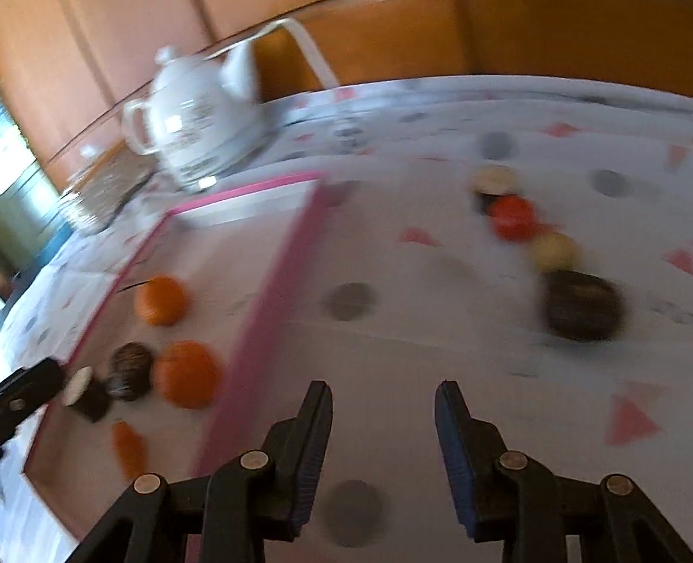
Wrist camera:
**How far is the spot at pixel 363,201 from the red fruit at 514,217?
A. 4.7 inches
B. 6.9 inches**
A.

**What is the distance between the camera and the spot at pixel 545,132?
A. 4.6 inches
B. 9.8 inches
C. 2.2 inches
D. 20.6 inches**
B.

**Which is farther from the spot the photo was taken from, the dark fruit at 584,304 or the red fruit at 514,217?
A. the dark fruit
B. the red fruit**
B.

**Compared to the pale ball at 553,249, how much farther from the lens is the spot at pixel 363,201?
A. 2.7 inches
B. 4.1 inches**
B.

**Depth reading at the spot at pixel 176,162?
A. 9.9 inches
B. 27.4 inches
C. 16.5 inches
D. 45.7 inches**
C.

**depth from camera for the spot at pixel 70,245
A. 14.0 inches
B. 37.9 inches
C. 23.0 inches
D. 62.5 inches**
C.

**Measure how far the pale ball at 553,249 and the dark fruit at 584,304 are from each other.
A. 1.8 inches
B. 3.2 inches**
A.

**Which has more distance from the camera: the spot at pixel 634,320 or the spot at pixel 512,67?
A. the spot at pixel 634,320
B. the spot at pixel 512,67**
B.

